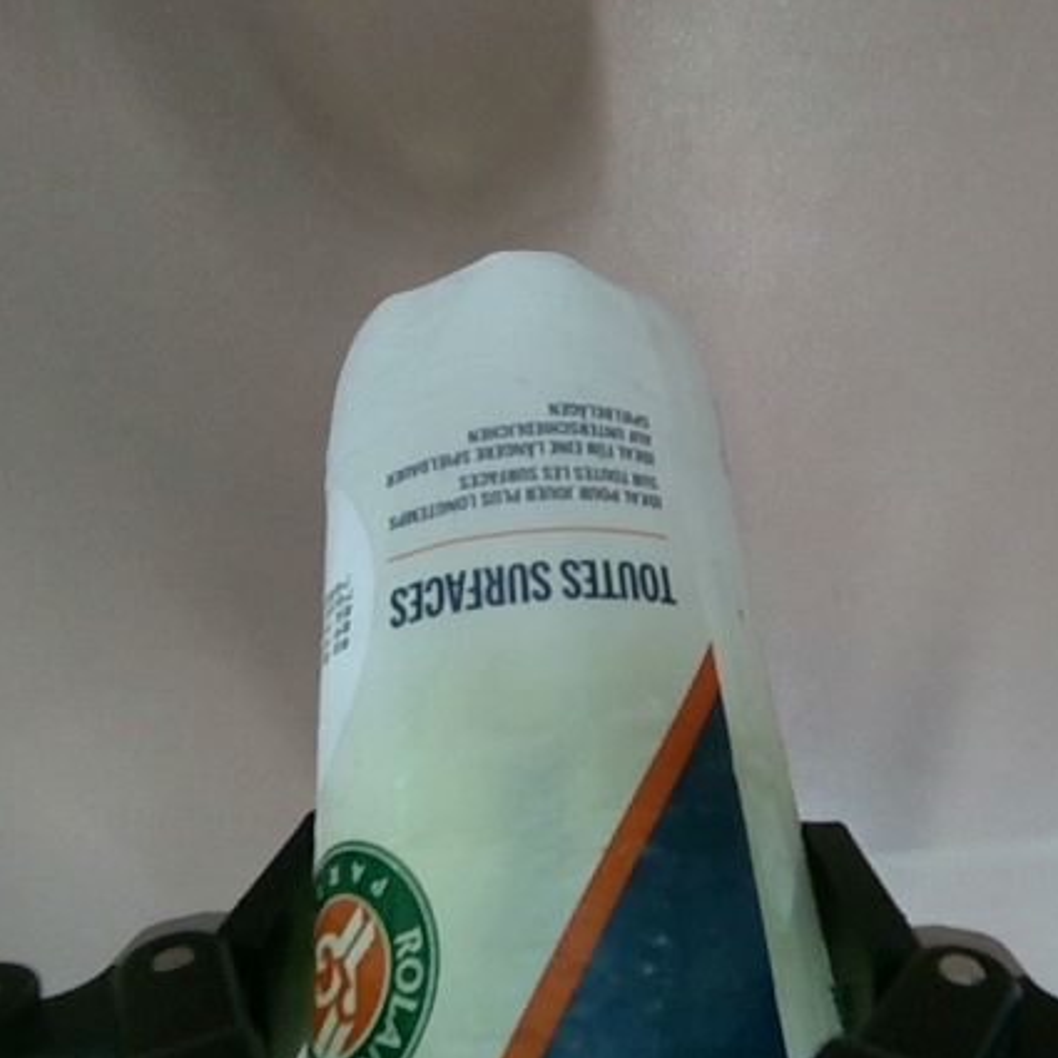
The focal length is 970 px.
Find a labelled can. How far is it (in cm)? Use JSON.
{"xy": [568, 907], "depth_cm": 10.9}
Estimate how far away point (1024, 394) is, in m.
0.302
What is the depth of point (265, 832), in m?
0.452
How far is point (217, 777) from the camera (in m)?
0.416
